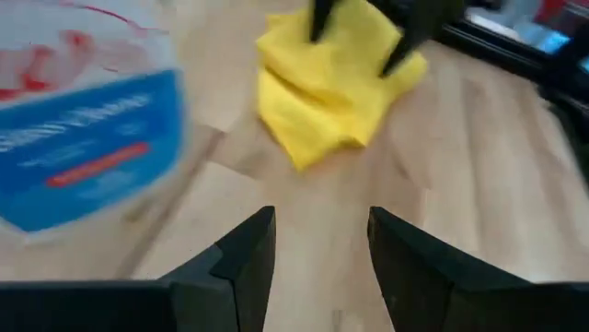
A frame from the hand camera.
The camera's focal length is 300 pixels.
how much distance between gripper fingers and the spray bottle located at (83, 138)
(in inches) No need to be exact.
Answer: 5 inches.
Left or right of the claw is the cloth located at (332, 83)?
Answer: Right.
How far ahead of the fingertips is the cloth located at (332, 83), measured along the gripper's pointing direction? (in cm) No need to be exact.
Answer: 18 centimetres.
